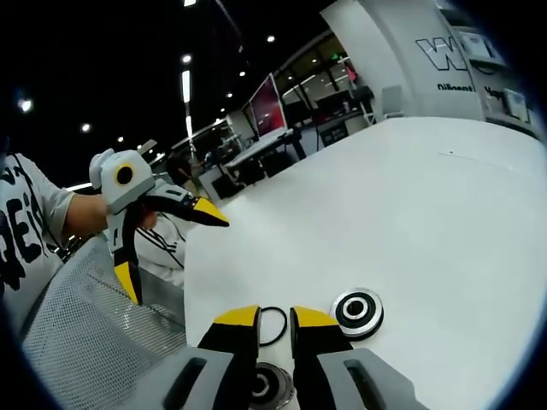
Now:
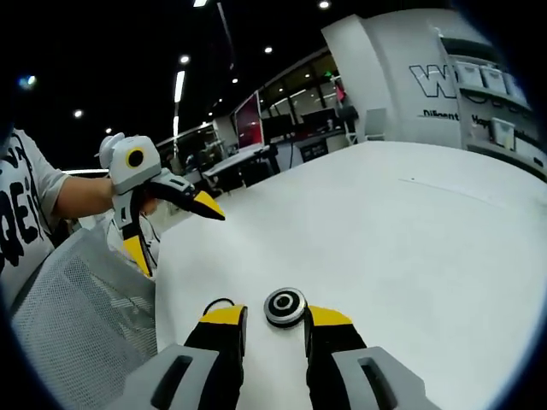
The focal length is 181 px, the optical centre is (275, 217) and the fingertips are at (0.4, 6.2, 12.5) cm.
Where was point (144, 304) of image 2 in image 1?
[167, 311]
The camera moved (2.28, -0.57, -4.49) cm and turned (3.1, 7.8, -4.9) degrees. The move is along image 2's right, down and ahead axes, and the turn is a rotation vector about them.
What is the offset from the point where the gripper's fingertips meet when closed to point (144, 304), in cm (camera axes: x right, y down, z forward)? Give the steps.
Same point in image 1: (167, 311)
Lens distortion: too large to triangulate
Depth by eye: about 21.2 cm
Right of the camera: about -21.4 cm
Down from the camera: about 14.2 cm
Offset = (right, down, depth) - fingertips = (-21.4, 14.2, 21.2) - (0.4, 6.2, 12.5) = (-21.8, 8.0, 8.7) cm
Between the fingers? no
